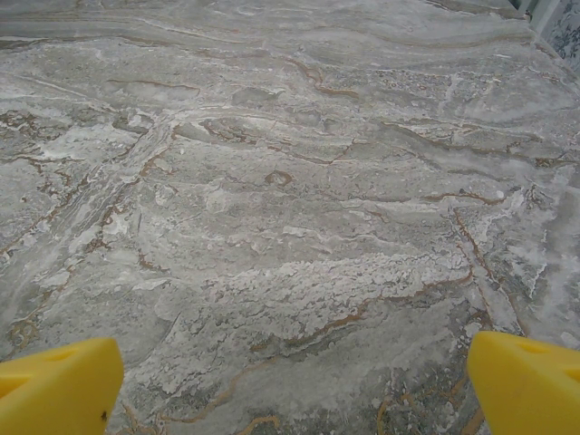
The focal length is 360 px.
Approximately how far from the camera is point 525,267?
16.9 cm

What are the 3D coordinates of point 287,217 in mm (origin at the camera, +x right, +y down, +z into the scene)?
(-2, 0, 183)

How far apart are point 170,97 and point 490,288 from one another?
0.733ft

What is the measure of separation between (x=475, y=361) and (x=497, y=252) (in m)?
0.10

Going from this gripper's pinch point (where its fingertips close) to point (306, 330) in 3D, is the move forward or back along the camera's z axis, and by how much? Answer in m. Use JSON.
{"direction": "forward", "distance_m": 0.055}

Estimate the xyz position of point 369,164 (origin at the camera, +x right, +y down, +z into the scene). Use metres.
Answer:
(0.046, -0.031, 0.207)

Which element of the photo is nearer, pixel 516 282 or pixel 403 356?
pixel 403 356

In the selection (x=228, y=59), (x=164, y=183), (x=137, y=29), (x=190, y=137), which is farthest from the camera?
(x=137, y=29)

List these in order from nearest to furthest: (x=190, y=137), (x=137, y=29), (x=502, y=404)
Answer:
1. (x=502, y=404)
2. (x=190, y=137)
3. (x=137, y=29)

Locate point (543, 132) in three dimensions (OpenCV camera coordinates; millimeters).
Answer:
(164, -56, 229)

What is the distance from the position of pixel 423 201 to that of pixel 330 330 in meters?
0.09

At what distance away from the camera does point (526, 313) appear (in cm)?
15.5

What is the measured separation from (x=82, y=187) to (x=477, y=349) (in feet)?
0.65

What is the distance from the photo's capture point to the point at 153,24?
0.991ft

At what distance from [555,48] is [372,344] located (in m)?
0.41

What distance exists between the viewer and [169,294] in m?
0.16

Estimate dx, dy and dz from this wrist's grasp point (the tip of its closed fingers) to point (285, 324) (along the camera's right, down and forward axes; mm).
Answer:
(-4, 10, 56)

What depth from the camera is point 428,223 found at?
183mm

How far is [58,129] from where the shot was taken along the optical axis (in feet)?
0.72

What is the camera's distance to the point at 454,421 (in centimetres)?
12.9

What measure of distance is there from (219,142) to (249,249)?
0.08m

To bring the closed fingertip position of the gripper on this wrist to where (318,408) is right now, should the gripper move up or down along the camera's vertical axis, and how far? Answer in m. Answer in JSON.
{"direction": "down", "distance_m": 0.036}

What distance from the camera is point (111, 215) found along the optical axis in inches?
7.13

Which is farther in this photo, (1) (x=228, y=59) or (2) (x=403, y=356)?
(1) (x=228, y=59)

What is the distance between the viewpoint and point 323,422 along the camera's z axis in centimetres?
12.8

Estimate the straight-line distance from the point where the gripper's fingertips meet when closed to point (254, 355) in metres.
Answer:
0.06

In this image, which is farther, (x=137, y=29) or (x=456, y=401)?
(x=137, y=29)
